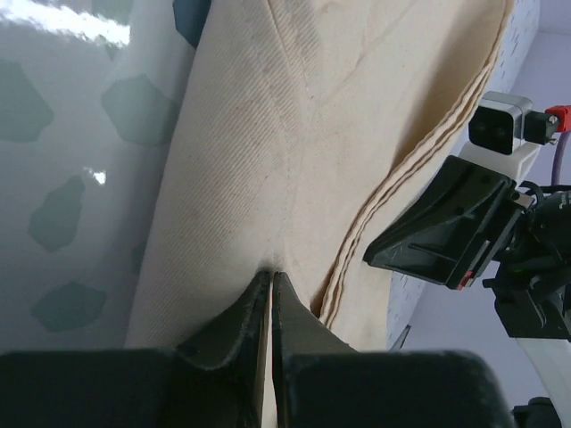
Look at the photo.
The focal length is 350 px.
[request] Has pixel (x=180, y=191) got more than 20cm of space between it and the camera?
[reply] No
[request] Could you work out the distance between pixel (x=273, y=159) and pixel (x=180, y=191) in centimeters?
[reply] Approximately 3.2cm
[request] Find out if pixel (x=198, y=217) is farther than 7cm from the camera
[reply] Yes
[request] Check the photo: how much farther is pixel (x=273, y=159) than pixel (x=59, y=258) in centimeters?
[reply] Approximately 3.4cm
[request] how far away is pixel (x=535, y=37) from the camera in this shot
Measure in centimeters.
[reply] Approximately 67.6cm
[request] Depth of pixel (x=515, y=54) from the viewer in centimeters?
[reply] Approximately 53.6cm
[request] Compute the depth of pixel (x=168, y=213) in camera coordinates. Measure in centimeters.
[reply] Approximately 9.4cm
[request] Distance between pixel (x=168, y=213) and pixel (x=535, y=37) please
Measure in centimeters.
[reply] Approximately 85.3cm
